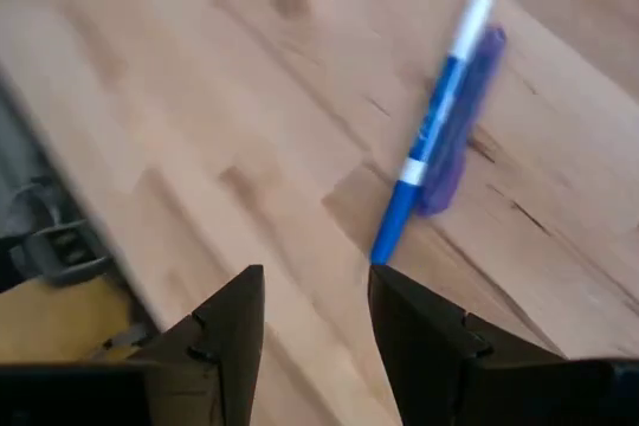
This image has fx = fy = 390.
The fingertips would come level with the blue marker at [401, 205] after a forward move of 0.089 m.
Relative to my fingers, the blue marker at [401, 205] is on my right.
